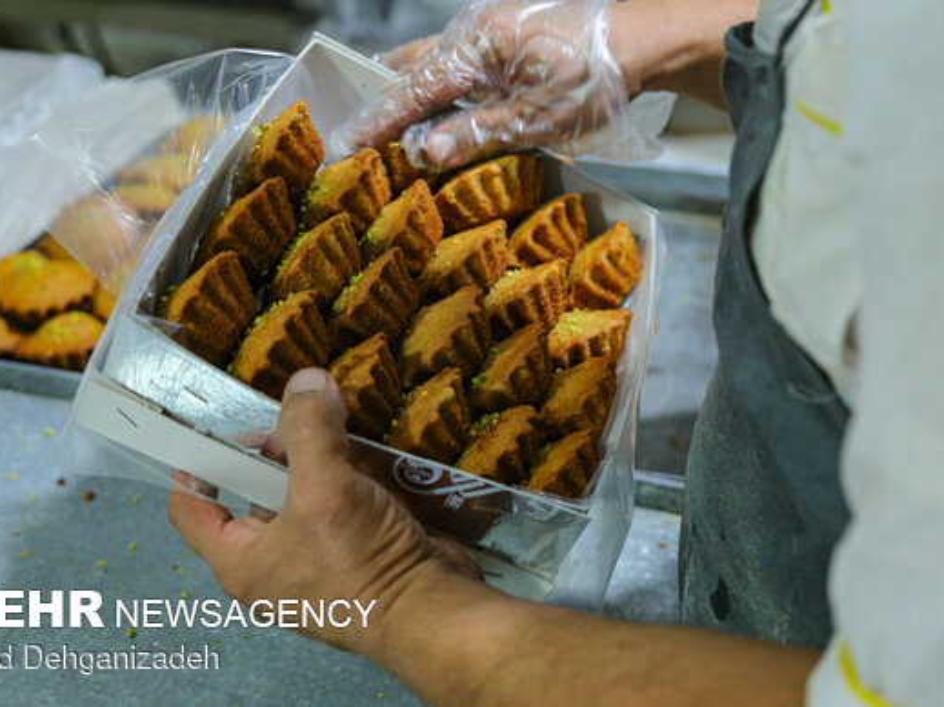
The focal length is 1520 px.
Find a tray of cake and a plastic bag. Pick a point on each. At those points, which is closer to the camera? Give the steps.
Tray of cake: pixel (399, 326), depth ≈ 64.7 cm
Plastic bag: pixel (228, 415), depth ≈ 57.6 cm
Comparison: 57.6 < 64.7
Closer: plastic bag
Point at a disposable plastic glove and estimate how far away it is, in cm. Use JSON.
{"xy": [506, 86], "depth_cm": 73.3}
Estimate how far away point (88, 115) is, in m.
0.693
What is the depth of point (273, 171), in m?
0.659
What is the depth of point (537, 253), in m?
0.705
